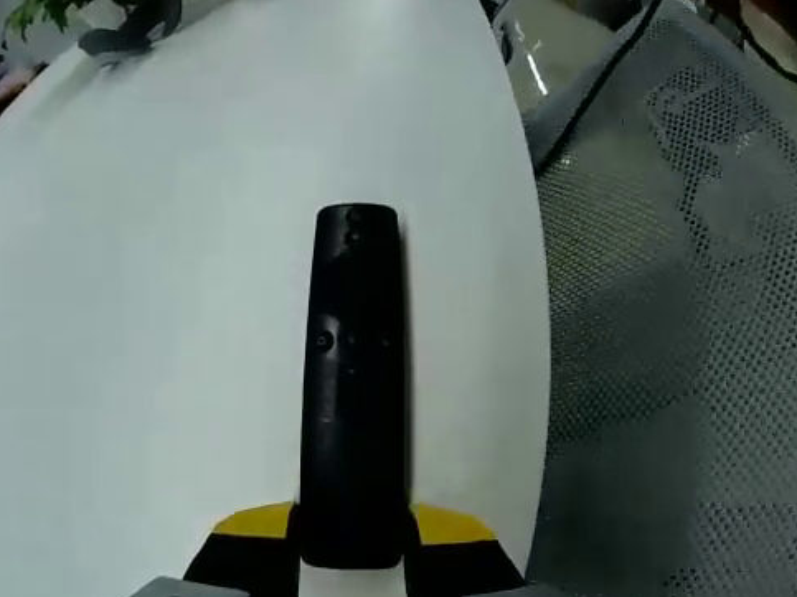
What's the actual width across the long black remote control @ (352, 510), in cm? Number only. 3.6
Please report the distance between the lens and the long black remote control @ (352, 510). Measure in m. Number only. 0.106
